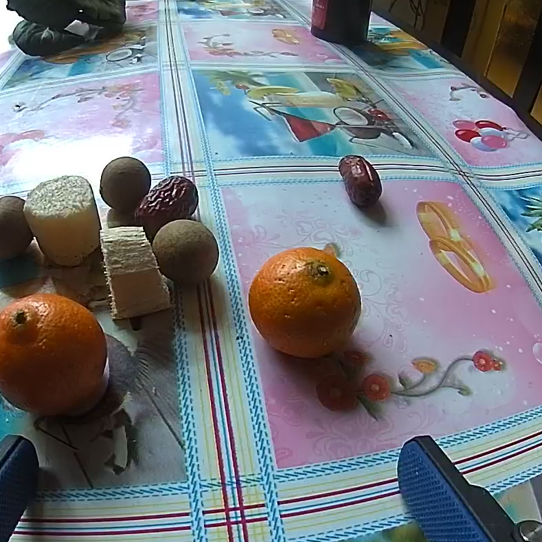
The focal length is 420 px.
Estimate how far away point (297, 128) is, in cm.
21.6
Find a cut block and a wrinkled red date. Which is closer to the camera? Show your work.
Cut block: pixel (134, 273), depth: about 12.4 cm
Wrinkled red date: pixel (168, 198), depth: about 15.4 cm
Depths: 12.4 < 15.4
Closer to the camera: cut block
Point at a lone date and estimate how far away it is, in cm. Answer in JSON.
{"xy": [360, 181], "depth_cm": 16.8}
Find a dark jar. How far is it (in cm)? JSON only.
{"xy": [340, 6], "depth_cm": 29.9}
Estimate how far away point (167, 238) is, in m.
0.137
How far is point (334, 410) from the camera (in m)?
0.122
